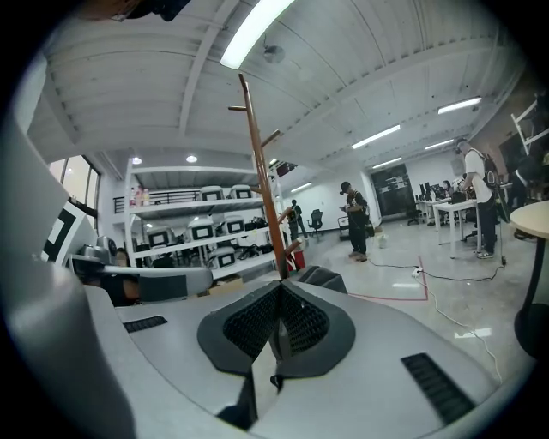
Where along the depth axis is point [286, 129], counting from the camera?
Estimated at 2381 mm.

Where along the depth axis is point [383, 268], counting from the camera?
Estimated at 1657 mm.

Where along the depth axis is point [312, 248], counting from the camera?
Estimated at 4156 mm.

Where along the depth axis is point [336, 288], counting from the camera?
Estimated at 371 mm.

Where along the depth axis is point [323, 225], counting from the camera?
Estimated at 5292 mm.

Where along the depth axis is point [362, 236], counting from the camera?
Estimated at 2331 mm.

